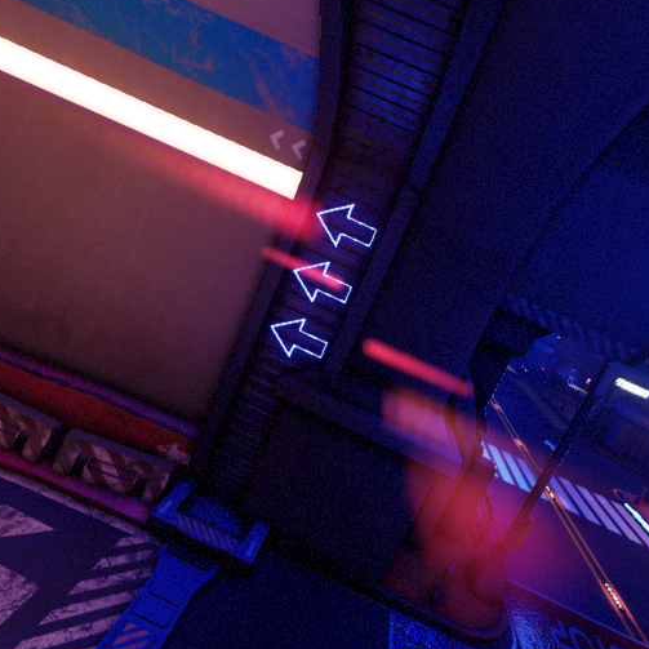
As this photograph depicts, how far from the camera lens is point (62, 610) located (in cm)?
751

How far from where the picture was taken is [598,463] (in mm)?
27527

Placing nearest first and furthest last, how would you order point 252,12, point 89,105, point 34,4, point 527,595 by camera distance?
point 252,12 < point 34,4 < point 89,105 < point 527,595

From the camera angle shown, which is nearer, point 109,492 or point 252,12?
point 252,12

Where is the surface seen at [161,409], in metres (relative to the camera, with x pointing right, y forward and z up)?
(-4.29, 11.46, -2.24)

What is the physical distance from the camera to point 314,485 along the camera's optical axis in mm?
10071

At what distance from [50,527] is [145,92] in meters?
9.39

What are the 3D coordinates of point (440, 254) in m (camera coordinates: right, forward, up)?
(2.62, 8.99, 1.57)

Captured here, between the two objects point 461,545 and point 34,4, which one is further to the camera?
point 461,545

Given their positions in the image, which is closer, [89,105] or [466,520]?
[89,105]

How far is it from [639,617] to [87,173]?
69.5ft

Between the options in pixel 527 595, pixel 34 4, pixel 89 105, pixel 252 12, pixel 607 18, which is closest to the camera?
pixel 607 18

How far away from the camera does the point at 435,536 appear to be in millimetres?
12919

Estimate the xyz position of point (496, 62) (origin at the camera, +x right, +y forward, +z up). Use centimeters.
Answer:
(275, 626, 419)

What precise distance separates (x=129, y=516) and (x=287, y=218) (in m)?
7.43

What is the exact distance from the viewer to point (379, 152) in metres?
8.43

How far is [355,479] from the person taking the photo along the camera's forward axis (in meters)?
9.85

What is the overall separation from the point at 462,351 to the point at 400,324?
5.05ft

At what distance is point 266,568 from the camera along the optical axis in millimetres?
9777

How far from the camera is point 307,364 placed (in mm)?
9949

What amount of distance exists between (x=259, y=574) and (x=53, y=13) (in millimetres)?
12862

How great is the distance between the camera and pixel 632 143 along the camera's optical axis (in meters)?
7.65

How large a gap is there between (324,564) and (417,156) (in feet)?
31.4
